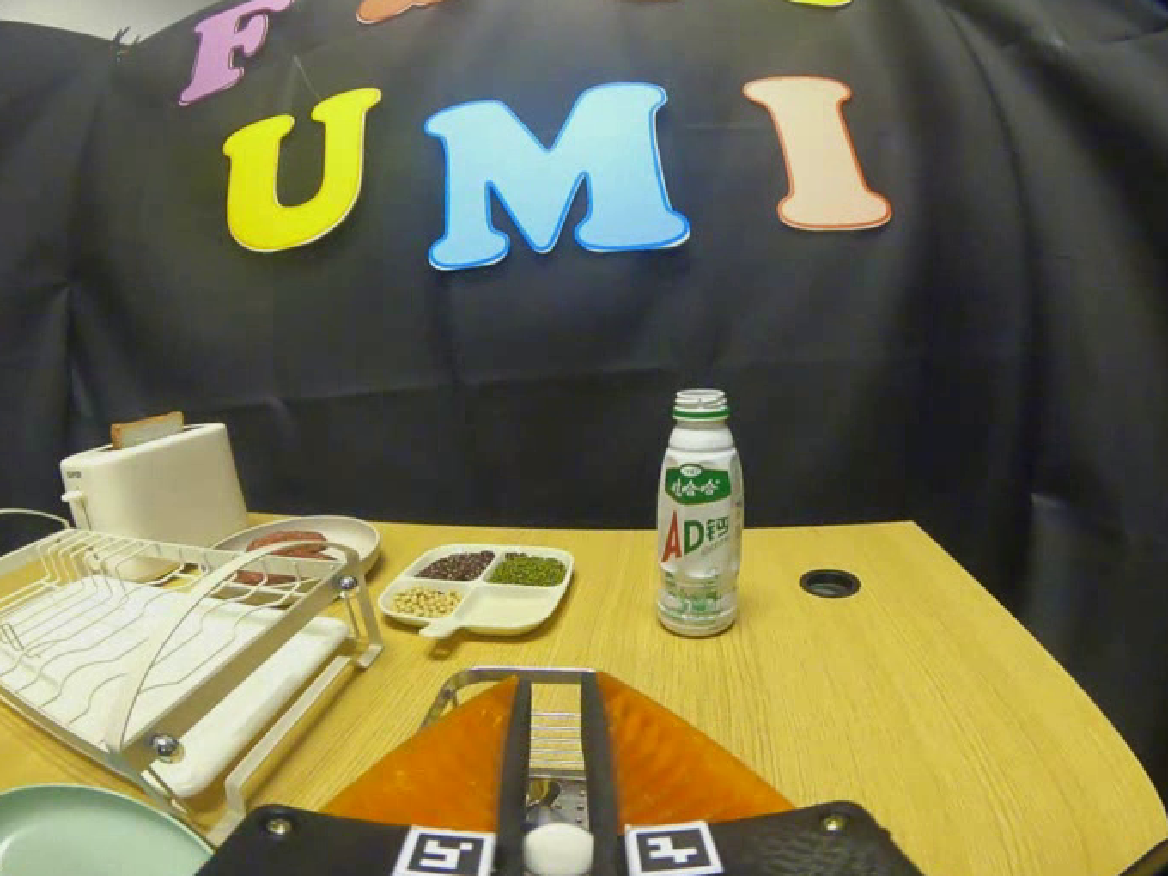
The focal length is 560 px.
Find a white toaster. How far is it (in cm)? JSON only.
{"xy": [157, 486], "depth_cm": 49.3}
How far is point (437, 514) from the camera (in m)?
0.774
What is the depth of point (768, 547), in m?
0.559
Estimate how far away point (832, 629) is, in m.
0.378
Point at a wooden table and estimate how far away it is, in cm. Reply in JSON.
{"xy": [926, 713], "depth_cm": 25.3}
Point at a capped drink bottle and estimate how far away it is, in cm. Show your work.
Location: (699, 514)
Endpoints: (658, 512), (742, 512)
Span in pixels = 742 − 658 = 84 px
Physical span ≈ 5.8 cm
Distance = focal length × physical span ÷ span in pixels = 560 × 5.8 ÷ 84 = 38.7 cm
